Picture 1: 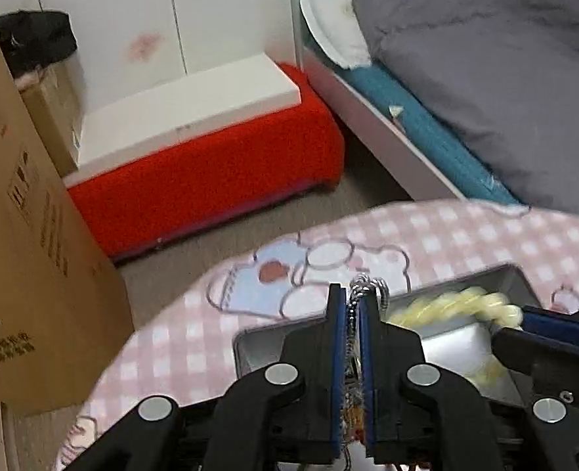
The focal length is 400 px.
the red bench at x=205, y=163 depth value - 40.5 inches.
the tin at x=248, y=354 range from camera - 7.0 inches.
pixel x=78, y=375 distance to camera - 32.6 inches.
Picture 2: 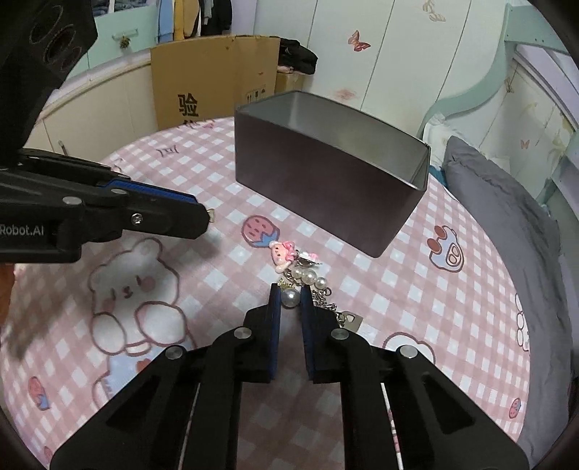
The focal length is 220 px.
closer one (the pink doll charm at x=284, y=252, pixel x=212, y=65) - The pink doll charm at x=284, y=252.
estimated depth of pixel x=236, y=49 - 19.3 inches.
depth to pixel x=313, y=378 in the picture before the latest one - 3.3 inches.
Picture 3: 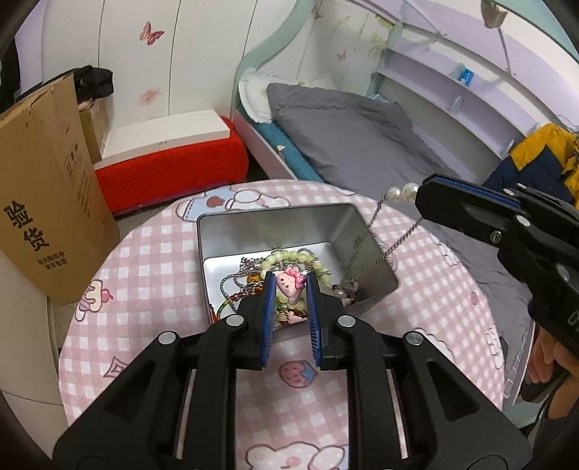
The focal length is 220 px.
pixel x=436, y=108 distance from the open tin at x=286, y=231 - 65.3 inches.
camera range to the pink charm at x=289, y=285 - 4.8 inches.
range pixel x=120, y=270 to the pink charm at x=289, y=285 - 6.8 inches.
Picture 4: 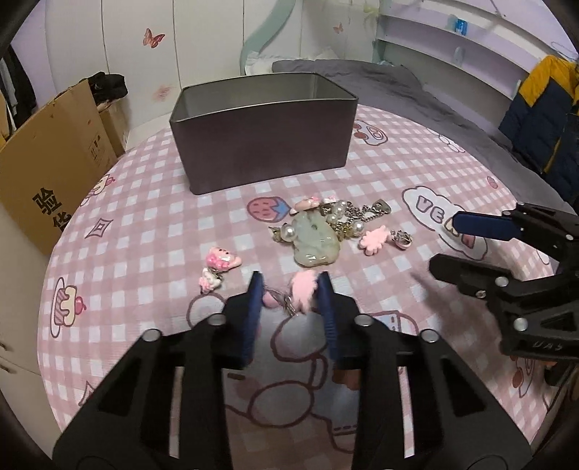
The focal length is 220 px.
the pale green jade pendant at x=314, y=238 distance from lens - 5.5 inches.
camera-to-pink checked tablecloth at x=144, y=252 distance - 5.3 inches.
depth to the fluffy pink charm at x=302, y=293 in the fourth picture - 4.7 inches.
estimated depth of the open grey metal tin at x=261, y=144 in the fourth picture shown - 6.1 inches.
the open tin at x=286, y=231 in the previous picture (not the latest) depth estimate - 8.2 inches.
